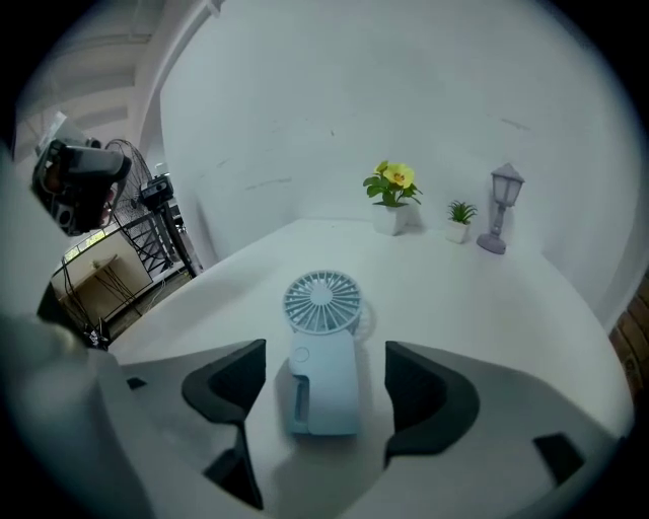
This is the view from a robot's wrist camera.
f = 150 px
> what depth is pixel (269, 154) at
17.9 in.
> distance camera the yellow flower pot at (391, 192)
10.5 in.
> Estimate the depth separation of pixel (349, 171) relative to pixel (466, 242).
4.5 in.
